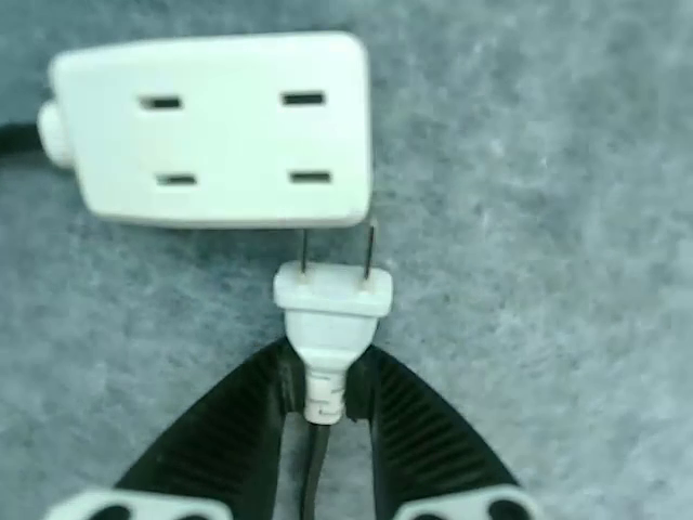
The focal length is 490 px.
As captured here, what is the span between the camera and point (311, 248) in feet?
0.318

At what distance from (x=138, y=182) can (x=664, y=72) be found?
8.6cm

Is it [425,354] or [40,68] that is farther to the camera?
[425,354]

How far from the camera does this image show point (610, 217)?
93mm

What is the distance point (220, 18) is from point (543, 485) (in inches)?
5.15

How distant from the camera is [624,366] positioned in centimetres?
11.0

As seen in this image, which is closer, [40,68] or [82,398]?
[40,68]

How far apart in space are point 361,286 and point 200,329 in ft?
0.126

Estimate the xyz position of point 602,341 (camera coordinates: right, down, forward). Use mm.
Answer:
(53, 18, 107)

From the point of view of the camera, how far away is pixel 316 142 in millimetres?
69

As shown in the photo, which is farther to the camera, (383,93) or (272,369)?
(272,369)

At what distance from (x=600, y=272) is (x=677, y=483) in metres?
0.073

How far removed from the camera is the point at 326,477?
0.130 m

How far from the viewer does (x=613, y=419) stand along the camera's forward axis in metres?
0.118

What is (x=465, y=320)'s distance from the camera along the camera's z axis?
0.343ft

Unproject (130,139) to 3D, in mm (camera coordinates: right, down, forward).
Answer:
(-33, -17, 70)

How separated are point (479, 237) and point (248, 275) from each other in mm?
47

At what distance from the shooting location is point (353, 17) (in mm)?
78

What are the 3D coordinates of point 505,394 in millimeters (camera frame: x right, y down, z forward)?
(34, 31, 114)

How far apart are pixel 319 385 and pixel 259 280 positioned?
2.7 centimetres

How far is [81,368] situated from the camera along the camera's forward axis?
112 millimetres
